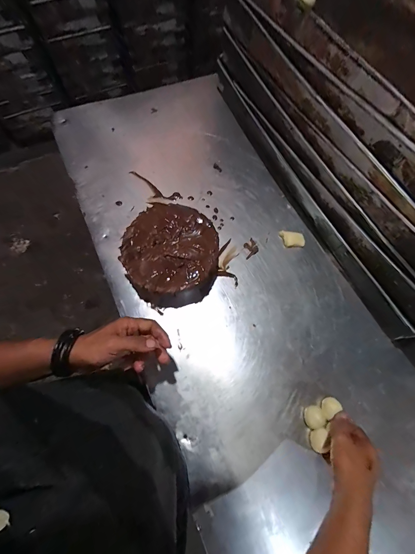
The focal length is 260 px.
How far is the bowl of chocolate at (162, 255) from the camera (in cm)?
51.7
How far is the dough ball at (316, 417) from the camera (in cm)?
45.6
